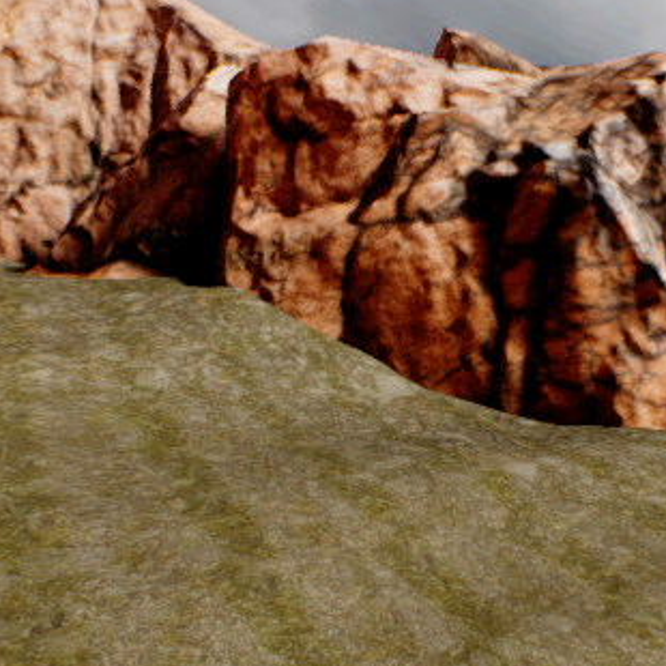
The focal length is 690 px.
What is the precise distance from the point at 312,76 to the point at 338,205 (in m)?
5.81

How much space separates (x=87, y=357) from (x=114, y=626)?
43.6ft

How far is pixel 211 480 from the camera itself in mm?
14760

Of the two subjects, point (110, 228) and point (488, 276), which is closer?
point (488, 276)

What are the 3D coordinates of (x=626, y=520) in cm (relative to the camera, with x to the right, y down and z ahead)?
(672, 429, 1464)

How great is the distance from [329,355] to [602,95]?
13.8 meters

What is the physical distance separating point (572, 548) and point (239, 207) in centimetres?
2108

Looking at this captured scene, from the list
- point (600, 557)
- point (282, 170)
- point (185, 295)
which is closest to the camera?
point (600, 557)

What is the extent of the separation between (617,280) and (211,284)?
1600 centimetres

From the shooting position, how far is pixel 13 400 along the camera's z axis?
1835 centimetres

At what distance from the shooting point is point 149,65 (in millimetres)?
56156

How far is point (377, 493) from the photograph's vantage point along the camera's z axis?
48.2 ft

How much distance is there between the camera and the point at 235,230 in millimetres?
29250

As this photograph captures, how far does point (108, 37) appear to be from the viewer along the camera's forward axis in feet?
193

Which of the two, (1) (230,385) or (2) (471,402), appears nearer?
(1) (230,385)

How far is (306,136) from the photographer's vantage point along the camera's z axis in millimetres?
29761

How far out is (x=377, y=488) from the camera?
49.0ft

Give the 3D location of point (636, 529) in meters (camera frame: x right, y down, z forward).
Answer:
(6.84, 4.41, 14.33)

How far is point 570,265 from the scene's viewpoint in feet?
73.1

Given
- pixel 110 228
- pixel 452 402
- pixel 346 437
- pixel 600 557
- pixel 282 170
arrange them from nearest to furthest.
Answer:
pixel 600 557 → pixel 346 437 → pixel 452 402 → pixel 282 170 → pixel 110 228

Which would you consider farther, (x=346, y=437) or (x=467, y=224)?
(x=467, y=224)

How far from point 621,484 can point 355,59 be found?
2054cm

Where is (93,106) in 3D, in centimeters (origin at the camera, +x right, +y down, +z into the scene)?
(-1754, -1654, 5692)
